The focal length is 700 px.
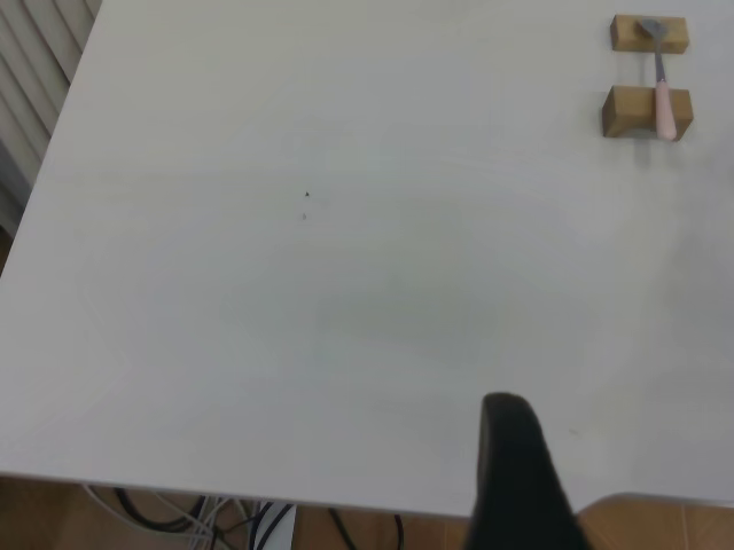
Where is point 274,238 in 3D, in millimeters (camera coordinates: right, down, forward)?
(-79, -35, 550)

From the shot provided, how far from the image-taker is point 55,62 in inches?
33.13

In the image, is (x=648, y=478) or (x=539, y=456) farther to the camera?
(x=648, y=478)

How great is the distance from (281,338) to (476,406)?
148 millimetres

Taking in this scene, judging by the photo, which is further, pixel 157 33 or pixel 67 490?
pixel 67 490

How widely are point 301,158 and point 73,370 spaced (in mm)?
239

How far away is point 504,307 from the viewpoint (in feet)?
1.700

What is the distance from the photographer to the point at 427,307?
520 millimetres

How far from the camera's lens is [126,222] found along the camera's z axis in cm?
56.1

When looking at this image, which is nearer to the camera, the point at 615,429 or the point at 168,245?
the point at 615,429

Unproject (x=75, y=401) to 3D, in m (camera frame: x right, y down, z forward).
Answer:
(-0.210, 0.083, 0.497)

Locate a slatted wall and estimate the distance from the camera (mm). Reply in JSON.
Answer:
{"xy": [34, 69], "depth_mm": 815}

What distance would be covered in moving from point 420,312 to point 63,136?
1.117 ft

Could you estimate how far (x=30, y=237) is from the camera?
55.8 cm

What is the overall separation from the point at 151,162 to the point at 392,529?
32.89 inches

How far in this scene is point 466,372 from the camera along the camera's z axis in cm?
49.7

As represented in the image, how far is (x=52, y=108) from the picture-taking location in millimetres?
858

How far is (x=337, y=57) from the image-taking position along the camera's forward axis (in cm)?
63.0

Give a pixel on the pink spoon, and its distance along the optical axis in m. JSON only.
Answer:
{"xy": [664, 102], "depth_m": 0.555}
